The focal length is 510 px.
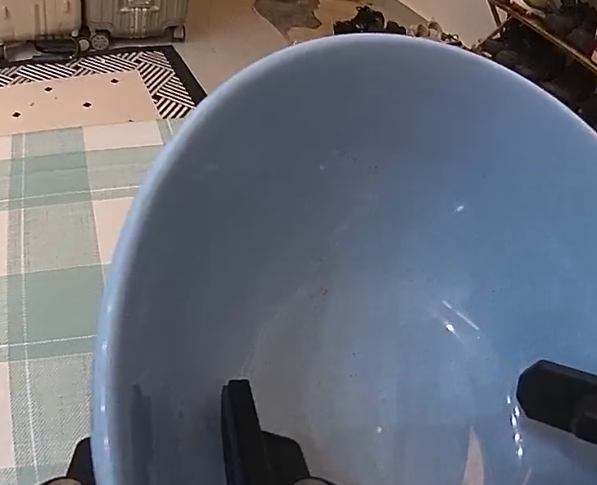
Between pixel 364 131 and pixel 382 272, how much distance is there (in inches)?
2.15

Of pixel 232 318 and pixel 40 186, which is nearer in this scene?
pixel 232 318

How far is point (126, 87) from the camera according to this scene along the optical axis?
6.619 feet

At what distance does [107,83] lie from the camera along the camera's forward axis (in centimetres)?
201.8

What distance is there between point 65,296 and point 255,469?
45.0 cm

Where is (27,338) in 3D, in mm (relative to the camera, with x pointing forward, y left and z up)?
(426, 259, -94)

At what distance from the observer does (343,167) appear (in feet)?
0.552

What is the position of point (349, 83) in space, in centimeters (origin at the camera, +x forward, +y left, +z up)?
(15.4, -1.7, 5.0)

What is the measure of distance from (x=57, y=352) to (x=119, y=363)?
0.401 m

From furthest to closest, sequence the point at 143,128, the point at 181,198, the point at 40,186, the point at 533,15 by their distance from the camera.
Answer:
the point at 533,15, the point at 143,128, the point at 40,186, the point at 181,198

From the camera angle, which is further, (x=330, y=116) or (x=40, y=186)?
(x=40, y=186)

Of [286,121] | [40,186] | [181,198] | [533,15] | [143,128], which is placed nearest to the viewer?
[181,198]

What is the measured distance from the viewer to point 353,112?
16.0 centimetres

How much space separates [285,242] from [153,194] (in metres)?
0.066

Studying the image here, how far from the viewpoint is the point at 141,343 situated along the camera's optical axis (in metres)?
0.097

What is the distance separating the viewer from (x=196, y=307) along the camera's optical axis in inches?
4.95

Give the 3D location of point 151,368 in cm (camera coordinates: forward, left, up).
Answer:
(10.2, 3.1, -2.7)

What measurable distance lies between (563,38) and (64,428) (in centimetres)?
265.8

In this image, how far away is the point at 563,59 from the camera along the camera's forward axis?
2328 millimetres

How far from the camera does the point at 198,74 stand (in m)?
2.220

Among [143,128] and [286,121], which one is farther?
[143,128]

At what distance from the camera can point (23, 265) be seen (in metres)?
0.483

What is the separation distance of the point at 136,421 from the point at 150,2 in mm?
2531
